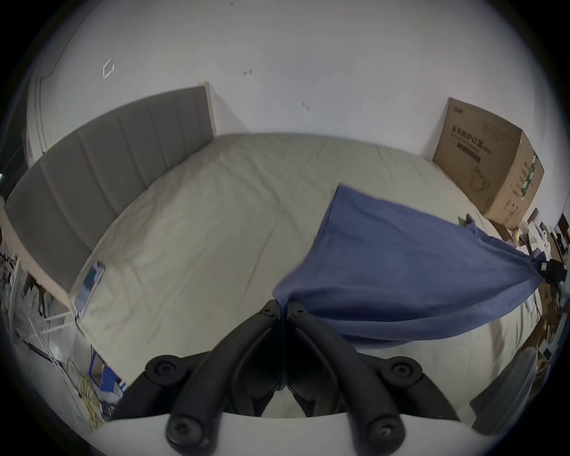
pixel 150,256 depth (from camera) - 29 cm
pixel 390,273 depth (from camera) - 25 cm
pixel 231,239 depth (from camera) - 33 cm
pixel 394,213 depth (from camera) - 36 cm
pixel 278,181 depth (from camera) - 48 cm
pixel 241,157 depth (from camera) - 62 cm
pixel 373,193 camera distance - 45 cm
